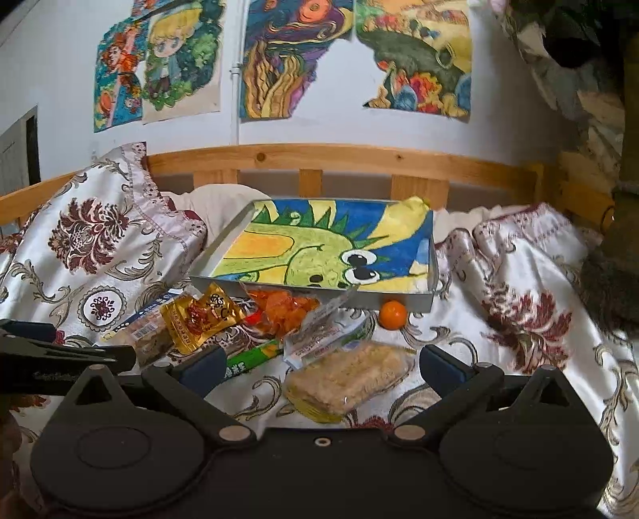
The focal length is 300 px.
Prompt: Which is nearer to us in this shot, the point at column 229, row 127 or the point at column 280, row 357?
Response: Depth-wise, of the point at column 229, row 127 and the point at column 280, row 357, the nearer is the point at column 280, row 357.

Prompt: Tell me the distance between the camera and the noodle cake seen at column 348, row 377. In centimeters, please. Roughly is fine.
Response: The noodle cake seen at column 348, row 377 appears at a camera distance of 24 cm.

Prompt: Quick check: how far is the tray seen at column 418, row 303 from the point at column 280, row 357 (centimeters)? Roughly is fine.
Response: The actual distance between the tray seen at column 418, row 303 and the point at column 280, row 357 is close to 17 cm.

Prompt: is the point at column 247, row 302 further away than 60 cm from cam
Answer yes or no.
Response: No

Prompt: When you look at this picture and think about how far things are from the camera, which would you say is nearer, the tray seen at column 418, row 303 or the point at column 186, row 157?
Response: Between the tray seen at column 418, row 303 and the point at column 186, row 157, the lens is nearest to the tray seen at column 418, row 303.

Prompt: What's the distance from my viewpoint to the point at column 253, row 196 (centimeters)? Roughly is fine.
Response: Looking through the camera, the point at column 253, row 196 is about 61 cm away.

